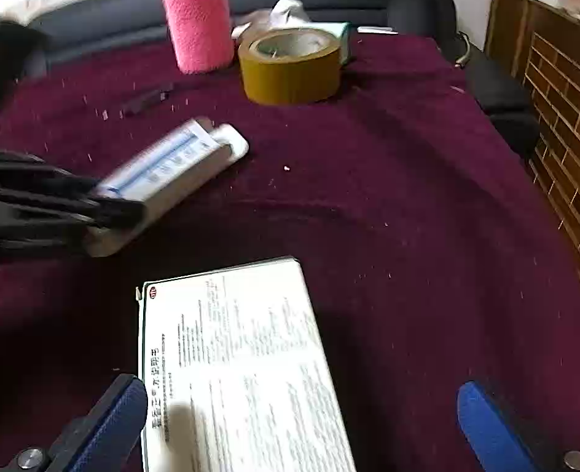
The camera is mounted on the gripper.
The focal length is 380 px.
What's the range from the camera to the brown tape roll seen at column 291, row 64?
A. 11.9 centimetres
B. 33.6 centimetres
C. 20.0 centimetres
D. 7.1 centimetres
B.
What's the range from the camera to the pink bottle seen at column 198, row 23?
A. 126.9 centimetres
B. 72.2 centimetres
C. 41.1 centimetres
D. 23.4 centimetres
C.
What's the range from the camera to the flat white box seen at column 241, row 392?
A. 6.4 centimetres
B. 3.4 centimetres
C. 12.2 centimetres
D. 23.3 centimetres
C.
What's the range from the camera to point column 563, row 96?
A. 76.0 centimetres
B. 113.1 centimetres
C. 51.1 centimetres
A.
